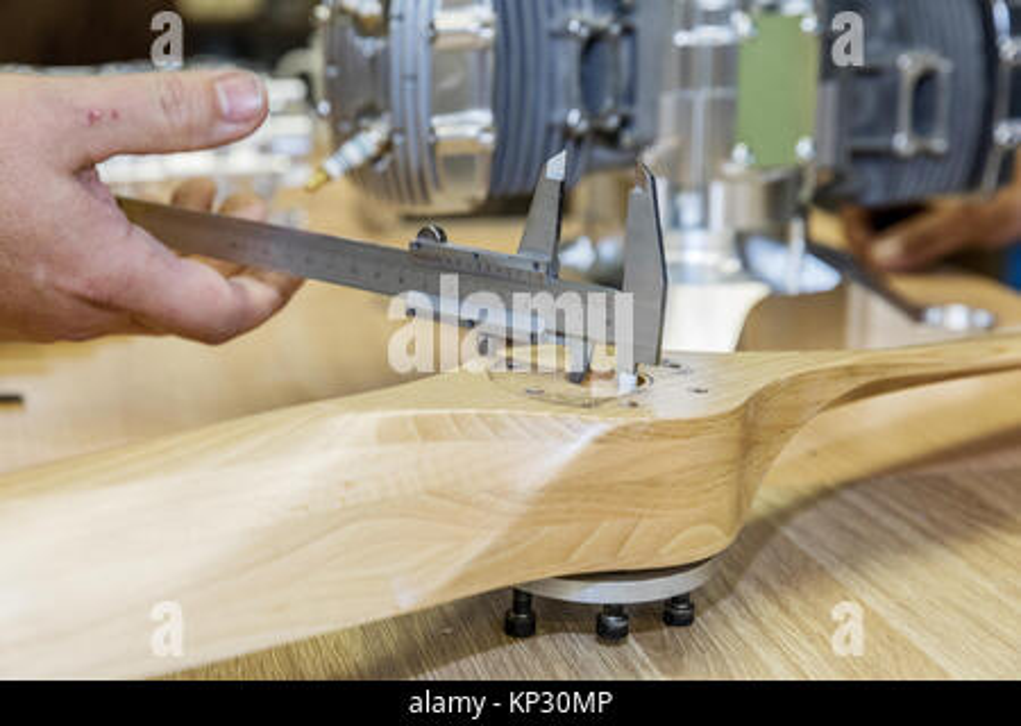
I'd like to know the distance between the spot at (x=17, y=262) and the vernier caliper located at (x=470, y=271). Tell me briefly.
Just about 17.4 centimeters.
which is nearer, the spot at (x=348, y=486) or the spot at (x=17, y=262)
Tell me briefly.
Closer: the spot at (x=348, y=486)
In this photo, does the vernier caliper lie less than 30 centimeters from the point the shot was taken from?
No.
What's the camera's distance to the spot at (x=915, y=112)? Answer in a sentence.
That's 93.5 centimeters.
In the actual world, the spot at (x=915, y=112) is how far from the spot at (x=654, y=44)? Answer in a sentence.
It's about 16.2 centimeters.
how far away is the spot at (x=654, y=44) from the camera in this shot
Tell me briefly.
Around 84.8 centimeters.
